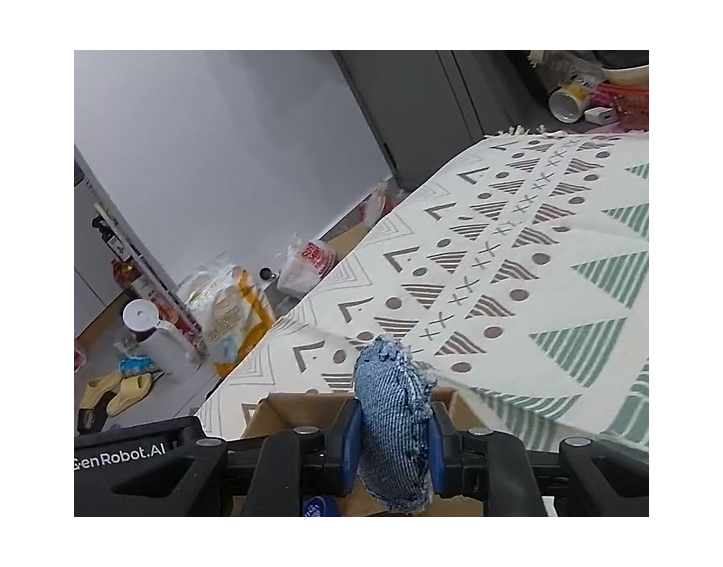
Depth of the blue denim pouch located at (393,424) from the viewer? ~12.3 cm
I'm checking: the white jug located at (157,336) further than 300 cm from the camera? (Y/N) N
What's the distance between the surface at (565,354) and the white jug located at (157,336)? ~130.5 cm
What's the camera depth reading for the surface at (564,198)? ~44.2 cm
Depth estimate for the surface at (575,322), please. ~32.6 cm
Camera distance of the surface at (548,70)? ~65.0 cm
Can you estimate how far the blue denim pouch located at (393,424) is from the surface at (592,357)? ~23.4 cm
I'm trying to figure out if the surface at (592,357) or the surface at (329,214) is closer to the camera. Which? the surface at (592,357)
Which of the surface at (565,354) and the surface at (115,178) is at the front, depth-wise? the surface at (565,354)
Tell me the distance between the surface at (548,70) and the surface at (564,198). ~35.1 cm
